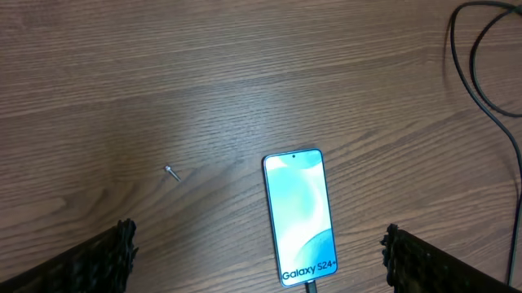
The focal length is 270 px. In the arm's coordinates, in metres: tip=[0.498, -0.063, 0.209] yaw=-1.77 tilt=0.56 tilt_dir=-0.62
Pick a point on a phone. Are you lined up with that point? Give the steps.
Phone: at (294, 168)
Going straight down, the gripper lands at: (213, 185)
Gap right in the image: about 0.095 m
Gap up in the image: about 0.021 m
Image right, in the arm's axes = (cos(yaw), sin(yaw)) = (cos(-1.77), sin(-1.77)) = (-0.198, -0.980)
Image up, in the arm's axes = (-sin(yaw), cos(yaw)) = (0.980, -0.198)
Move = gap right * image right + gap up * image up = 0.095 * (-0.198, -0.980) + 0.021 * (0.980, -0.198) = (0.002, -0.097) m
Goal = tip + move = (0.498, -0.063) + (0.002, -0.097) = (0.500, -0.160) m
Distance to move = sqrt(0.002^2 + (-0.097)^2) = 0.097 m
Lined up (within 0.02 m)? 0.097 >= 0.02, so no
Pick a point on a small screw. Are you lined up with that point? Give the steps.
Small screw: at (167, 167)
Going straight down, the gripper lands at: (213, 185)
Gap right in the image: about -0.049 m
Gap up in the image: about 0.022 m
Image right, in the arm's axes = (cos(yaw), sin(yaw)) = (cos(-1.77), sin(-1.77)) = (-0.198, -0.980)
Image up, in the arm's axes = (-sin(yaw), cos(yaw)) = (0.980, -0.198)
Move = gap right * image right + gap up * image up = -0.049 * (-0.198, -0.980) + 0.022 * (0.980, -0.198) = (0.031, 0.044) m
Goal = tip + move = (0.498, -0.063) + (0.031, 0.044) = (0.529, -0.019) m
Distance to move = sqrt(0.031^2 + 0.044^2) = 0.054 m
Lined up (within 0.02 m)? 0.054 >= 0.02, so no
